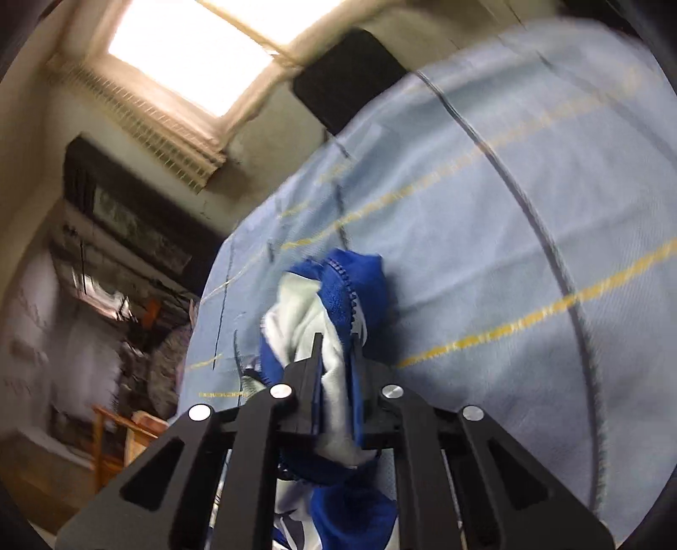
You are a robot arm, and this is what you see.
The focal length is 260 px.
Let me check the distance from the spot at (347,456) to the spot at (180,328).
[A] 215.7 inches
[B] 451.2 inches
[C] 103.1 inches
[C] 103.1 inches

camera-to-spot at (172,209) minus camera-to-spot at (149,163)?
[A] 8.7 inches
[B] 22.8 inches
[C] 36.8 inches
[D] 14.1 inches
[A] 8.7 inches

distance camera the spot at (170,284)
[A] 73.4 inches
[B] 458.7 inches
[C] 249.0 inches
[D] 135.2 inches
[A] 73.4 inches

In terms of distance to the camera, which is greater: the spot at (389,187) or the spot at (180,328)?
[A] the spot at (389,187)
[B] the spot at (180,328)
[B] the spot at (180,328)

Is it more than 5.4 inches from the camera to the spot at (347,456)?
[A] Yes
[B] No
[B] No

